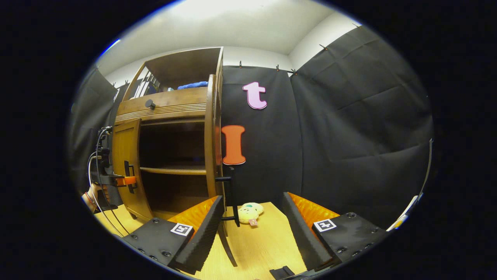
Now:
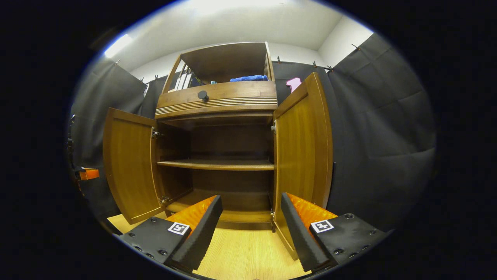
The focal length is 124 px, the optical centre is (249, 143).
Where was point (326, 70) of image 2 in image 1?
[289, 73]
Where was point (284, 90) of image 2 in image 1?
[240, 95]
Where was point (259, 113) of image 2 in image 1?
[196, 119]
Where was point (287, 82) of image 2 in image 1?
[244, 87]
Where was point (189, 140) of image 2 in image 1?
[148, 146]
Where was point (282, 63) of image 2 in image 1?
[243, 68]
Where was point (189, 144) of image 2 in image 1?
[147, 150]
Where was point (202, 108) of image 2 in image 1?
[149, 115]
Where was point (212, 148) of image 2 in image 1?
[167, 153]
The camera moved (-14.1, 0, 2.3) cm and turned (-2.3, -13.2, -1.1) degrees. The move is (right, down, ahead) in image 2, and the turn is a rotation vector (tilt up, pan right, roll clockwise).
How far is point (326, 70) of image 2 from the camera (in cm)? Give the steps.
In image 1: (289, 73)
Lens distortion: too large to triangulate
Depth: about 100.6 cm
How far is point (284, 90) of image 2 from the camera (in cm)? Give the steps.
In image 1: (240, 95)
Lens distortion: too large to triangulate
Depth: about 97.2 cm
